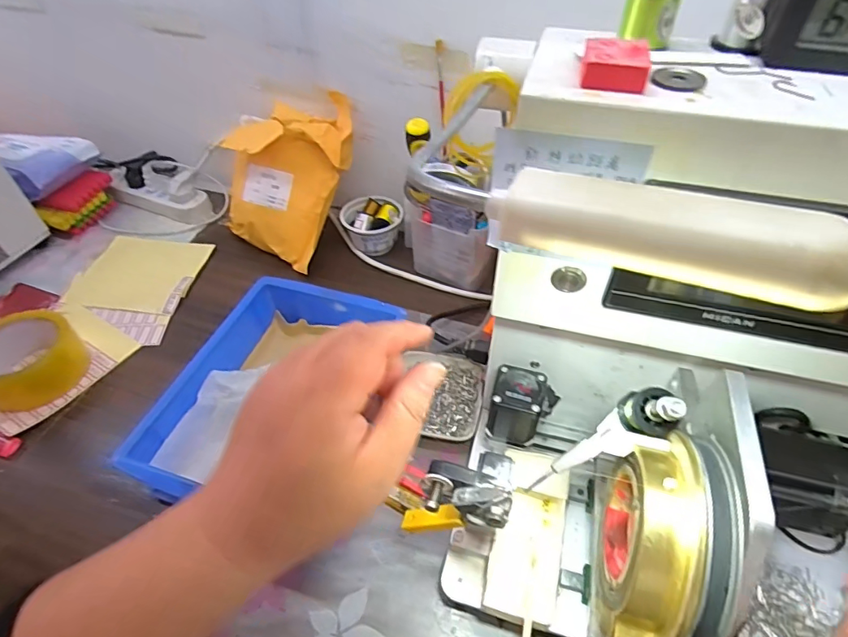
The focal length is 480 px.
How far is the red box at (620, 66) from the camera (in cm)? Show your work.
Edges: (580, 65), (651, 65)
Physical span ≈ 3.3 cm
Span in pixels = 651 - 580 = 71 px
Distance = focal length * physical span / span in pixels = 480 * 3.3 / 71 = 22.3 cm
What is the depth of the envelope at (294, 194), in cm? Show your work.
Edges: (294, 107), (294, 270)
Physical span ≈ 21.1 cm
Span in pixels = 270 - 107 = 163 px
Distance = focal length * physical span / span in pixels = 480 * 21.1 / 163 = 62.1 cm
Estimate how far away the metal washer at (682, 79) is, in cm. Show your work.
Edges: (650, 77), (706, 82)
Physical span ≈ 2.7 cm
Span in pixels = sqrt((706 - 650)^2 + (82 - 77)^2) = 56 px
Distance = focal length * physical span / span in pixels = 480 * 2.7 / 56 = 23.1 cm
